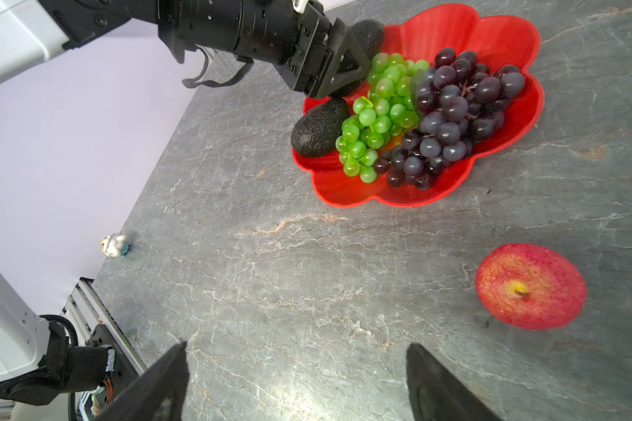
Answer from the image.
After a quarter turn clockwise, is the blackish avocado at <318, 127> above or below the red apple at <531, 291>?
above
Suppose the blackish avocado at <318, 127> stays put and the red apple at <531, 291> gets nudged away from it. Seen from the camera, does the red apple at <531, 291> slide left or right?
right
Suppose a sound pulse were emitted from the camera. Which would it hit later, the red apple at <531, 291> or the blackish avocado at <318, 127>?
the blackish avocado
